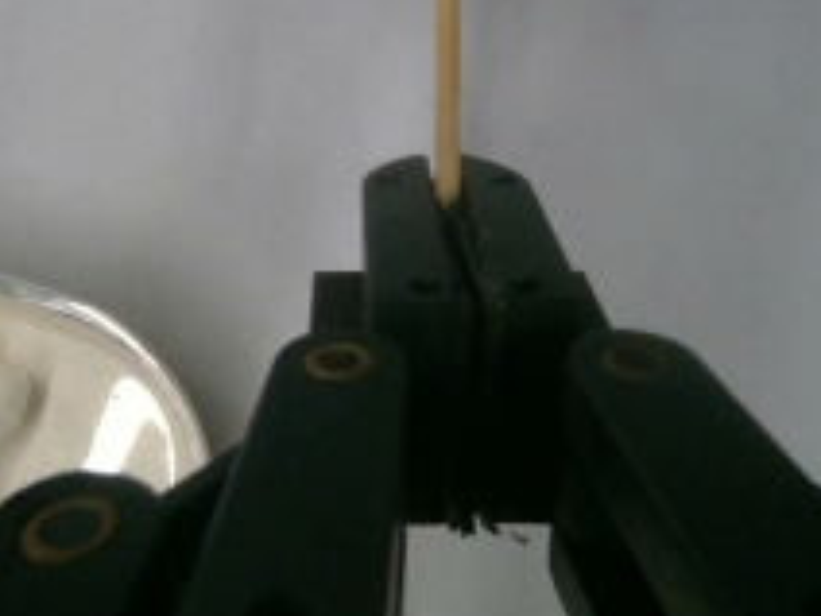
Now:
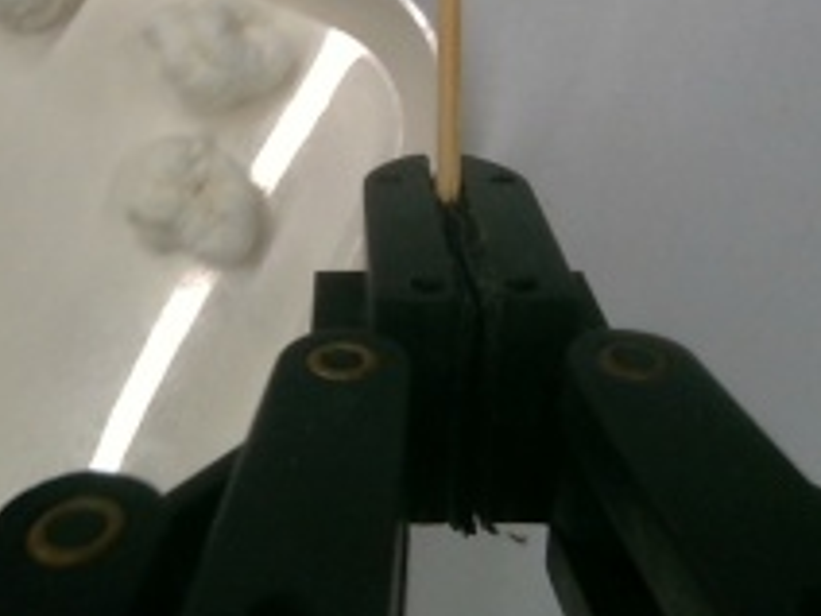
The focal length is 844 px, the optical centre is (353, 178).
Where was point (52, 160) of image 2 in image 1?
out of view
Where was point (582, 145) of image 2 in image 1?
hidden
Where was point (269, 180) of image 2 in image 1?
hidden
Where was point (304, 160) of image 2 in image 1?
hidden
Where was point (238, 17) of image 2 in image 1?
out of view
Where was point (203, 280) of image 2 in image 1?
out of view
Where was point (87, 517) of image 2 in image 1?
on the gripper
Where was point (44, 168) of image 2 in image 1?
out of view
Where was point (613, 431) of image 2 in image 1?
on the gripper
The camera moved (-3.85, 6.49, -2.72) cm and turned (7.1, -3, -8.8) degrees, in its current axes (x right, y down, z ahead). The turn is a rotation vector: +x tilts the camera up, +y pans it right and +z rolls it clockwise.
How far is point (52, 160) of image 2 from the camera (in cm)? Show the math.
Match in image 1: out of view, so can't triangulate
Depth by eye ~ 16.0 cm
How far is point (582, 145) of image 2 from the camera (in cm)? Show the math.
Match in image 1: hidden, so can't triangulate
Depth by eye ~ 15.8 cm
